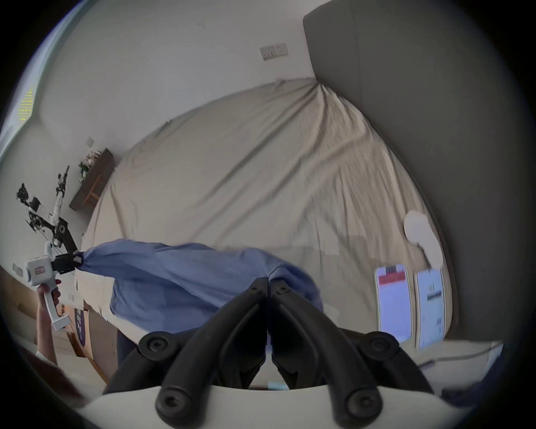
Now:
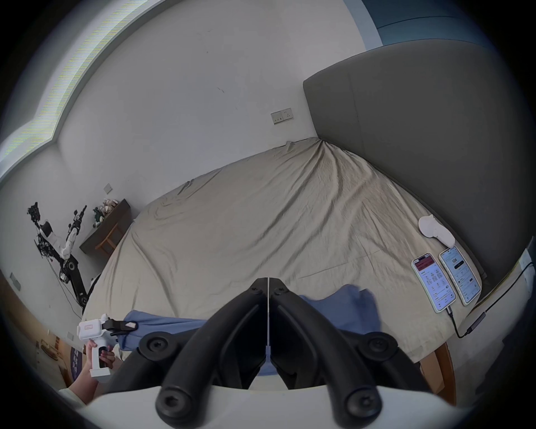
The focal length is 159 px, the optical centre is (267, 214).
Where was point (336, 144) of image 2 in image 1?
[333, 89]
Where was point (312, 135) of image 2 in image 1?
[309, 75]
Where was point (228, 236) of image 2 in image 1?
[182, 190]
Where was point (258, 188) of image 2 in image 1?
[226, 132]
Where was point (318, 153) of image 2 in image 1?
[308, 96]
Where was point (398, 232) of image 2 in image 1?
[372, 223]
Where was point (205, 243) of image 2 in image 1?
[162, 197]
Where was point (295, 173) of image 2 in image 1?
[271, 117]
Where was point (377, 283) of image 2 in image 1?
[319, 285]
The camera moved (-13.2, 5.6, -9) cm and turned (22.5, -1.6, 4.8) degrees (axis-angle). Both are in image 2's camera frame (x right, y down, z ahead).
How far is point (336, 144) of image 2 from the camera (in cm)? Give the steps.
Same point in image 1: (333, 89)
Lens distortion: too large to triangulate
Estimated depth: about 92.8 cm
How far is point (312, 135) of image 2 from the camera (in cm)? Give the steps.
Same point in image 1: (309, 75)
Lens distortion: too large to triangulate
Estimated depth: about 128.8 cm
